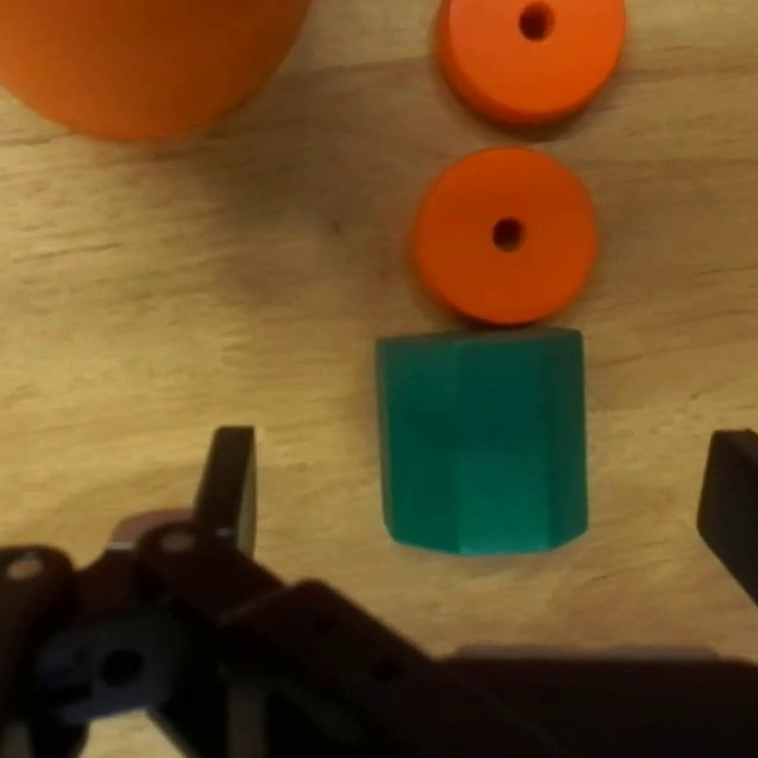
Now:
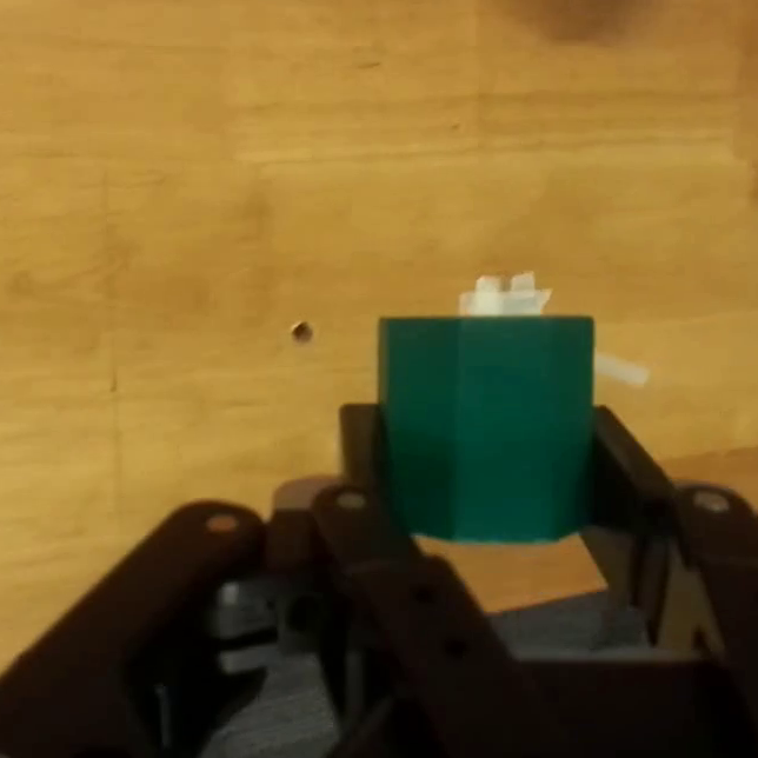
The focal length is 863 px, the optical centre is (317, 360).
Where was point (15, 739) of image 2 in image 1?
on the gripper
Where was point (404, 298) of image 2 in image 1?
out of view
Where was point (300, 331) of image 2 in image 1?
out of view
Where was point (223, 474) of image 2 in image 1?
out of view
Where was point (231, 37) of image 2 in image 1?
out of view
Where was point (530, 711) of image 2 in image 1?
on the gripper
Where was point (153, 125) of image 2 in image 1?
out of view
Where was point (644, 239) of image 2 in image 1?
out of view
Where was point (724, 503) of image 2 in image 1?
on the gripper
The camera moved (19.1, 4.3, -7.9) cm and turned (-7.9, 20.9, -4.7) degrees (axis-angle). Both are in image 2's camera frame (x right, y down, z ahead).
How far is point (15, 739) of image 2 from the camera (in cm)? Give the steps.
Same point in image 1: it moves with the camera, so can't triangulate
Depth by eye ≈ 8.2 cm
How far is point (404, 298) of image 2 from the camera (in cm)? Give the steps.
Same point in image 1: out of view, so can't triangulate
Depth by eye ≈ 38.0 cm
